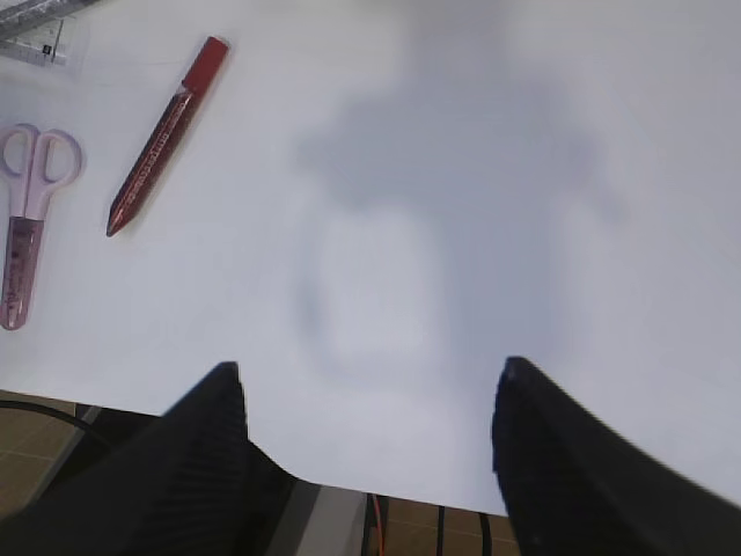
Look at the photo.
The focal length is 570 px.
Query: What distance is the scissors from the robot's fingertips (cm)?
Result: My estimate: 30.7 cm.
